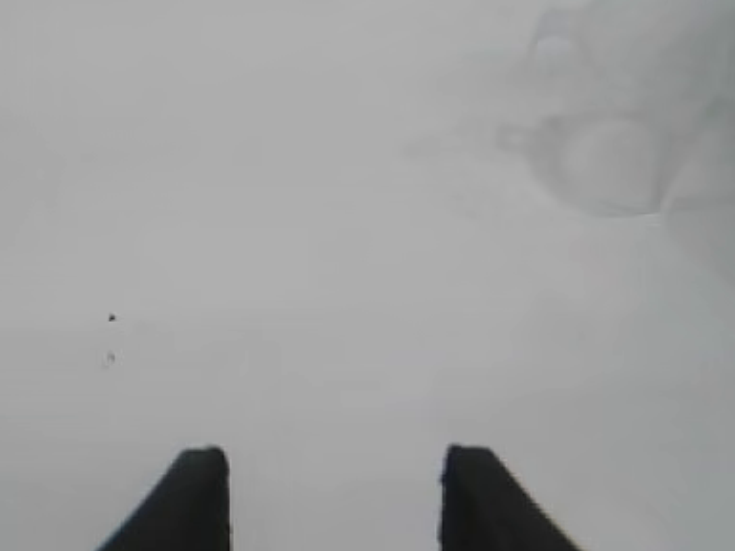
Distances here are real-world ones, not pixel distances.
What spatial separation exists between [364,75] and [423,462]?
0.219 m

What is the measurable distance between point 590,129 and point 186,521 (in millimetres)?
422

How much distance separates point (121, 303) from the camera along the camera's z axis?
0.430 metres

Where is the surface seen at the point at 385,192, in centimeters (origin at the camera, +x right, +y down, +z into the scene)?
(0.8, -3.9, 46.5)

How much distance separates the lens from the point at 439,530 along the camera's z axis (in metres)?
0.366

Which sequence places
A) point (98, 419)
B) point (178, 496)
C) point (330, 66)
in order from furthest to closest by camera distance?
1. point (330, 66)
2. point (98, 419)
3. point (178, 496)

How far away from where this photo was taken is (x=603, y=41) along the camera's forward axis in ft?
1.730

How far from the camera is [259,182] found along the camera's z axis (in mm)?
470

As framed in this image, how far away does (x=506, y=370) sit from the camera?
1.335ft

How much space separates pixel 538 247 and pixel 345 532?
6.22 inches

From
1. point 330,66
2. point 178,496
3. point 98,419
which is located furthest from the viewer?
point 330,66

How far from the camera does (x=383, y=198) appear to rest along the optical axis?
0.464 m

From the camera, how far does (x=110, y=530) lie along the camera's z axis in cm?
37.0

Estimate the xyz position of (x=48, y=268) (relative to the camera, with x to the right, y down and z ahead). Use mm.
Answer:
(-144, -3, 442)

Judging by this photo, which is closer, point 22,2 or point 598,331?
point 598,331

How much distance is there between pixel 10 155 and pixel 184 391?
166mm

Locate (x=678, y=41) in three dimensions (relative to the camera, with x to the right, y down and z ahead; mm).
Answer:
(162, -122, 526)

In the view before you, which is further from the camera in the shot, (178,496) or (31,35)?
(31,35)

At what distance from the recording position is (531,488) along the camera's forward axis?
375 mm

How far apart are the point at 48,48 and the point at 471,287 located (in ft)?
0.877

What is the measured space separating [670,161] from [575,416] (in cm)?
15.0

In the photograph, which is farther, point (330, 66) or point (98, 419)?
point (330, 66)

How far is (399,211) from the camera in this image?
1.505 ft
